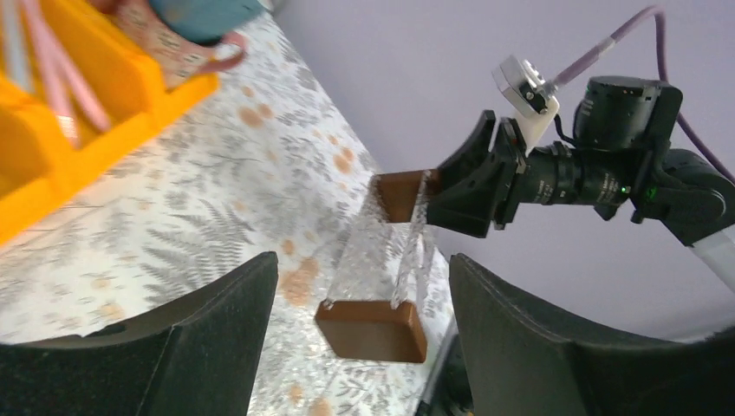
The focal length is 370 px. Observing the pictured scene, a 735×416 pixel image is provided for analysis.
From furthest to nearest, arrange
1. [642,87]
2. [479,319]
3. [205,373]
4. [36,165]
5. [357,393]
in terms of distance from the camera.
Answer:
[357,393], [642,87], [36,165], [479,319], [205,373]

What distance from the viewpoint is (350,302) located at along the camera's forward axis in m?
0.291

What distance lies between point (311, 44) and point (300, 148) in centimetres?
33.3

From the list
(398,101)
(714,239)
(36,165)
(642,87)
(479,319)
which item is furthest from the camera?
(398,101)

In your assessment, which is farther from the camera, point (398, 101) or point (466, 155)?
point (398, 101)

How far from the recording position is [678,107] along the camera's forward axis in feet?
1.030

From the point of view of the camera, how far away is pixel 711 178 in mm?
316

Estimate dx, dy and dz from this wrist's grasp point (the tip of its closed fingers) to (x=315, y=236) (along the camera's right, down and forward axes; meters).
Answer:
(-0.076, 0.016, 0.386)

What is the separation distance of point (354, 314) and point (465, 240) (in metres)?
0.601

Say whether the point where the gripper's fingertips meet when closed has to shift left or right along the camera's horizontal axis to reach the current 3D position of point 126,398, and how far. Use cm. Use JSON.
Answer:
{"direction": "left", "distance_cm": 3.6}

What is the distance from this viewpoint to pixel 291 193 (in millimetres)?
541

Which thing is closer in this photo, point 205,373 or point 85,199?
point 205,373

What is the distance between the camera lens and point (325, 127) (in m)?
0.698

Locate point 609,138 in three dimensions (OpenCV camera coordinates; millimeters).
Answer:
(214, -66, 329)

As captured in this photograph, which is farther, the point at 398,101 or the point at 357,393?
the point at 398,101

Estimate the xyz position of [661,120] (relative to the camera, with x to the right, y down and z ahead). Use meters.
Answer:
(0.252, -0.079, 0.316)

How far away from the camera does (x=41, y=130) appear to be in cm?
26.6

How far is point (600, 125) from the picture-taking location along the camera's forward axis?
32.8cm

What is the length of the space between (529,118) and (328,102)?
514 mm

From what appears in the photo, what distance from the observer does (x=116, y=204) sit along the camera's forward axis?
35.4cm

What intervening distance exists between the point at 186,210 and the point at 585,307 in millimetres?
787

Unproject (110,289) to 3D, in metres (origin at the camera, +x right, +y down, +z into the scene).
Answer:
(-0.222, 0.067, 0.315)

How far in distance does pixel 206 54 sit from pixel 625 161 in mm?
428

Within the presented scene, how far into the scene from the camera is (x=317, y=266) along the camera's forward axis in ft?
1.670

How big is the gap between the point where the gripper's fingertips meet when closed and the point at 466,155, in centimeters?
27.0

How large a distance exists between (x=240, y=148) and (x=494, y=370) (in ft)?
1.579

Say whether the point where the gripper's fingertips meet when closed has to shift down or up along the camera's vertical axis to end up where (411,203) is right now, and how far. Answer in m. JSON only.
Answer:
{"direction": "up", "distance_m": 0.028}
